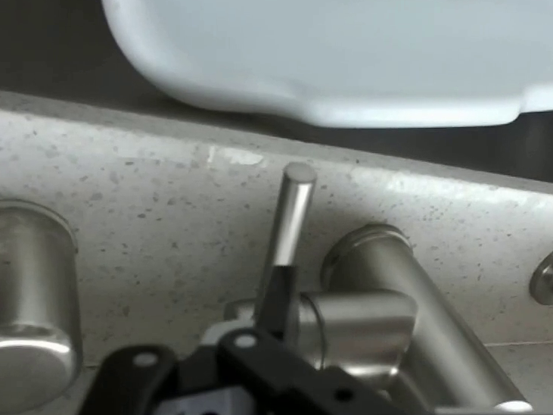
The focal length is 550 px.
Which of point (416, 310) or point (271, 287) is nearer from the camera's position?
point (271, 287)

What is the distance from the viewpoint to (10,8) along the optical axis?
30.9cm

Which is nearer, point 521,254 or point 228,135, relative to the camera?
point 228,135

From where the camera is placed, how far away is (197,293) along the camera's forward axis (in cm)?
27.6

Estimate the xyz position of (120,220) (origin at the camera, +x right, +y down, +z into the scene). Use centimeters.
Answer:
(-6.4, 0.6, 24.2)

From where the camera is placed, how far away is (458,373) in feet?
0.720

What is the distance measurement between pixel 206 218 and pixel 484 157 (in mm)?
179

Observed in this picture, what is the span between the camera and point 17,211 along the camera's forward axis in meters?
0.221

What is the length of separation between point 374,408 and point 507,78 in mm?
281

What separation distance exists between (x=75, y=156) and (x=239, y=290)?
4.10 inches

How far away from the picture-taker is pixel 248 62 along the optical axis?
268 mm

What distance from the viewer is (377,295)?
0.242 metres

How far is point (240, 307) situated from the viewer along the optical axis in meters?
0.234

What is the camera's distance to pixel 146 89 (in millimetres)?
265

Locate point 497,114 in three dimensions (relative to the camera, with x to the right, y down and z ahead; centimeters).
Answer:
(12.4, -5.2, 30.3)

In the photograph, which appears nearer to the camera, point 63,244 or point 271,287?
point 271,287

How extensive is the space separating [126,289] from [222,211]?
0.057 m
